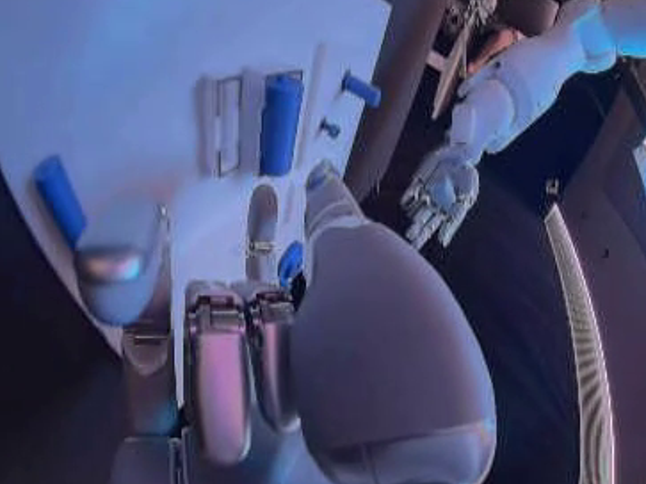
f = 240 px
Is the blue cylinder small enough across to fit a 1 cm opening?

no

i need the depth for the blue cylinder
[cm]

around 15.8 cm

